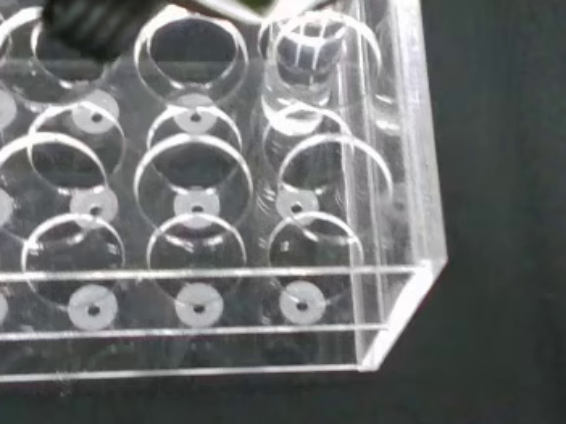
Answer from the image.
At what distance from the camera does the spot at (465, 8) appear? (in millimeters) Maybe 269 millimeters.
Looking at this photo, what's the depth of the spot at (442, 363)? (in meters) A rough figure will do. Roughly 0.23 meters.
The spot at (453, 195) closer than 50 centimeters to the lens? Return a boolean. true
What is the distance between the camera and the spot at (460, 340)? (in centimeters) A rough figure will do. Somewhere near 23 centimeters.
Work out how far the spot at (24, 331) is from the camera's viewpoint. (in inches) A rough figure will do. The spot at (24, 331) sits about 9 inches away.
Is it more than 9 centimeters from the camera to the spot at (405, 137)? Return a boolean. true
